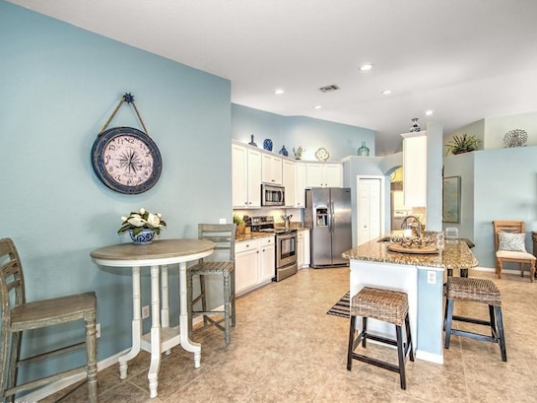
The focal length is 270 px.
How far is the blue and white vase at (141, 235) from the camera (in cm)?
233.8
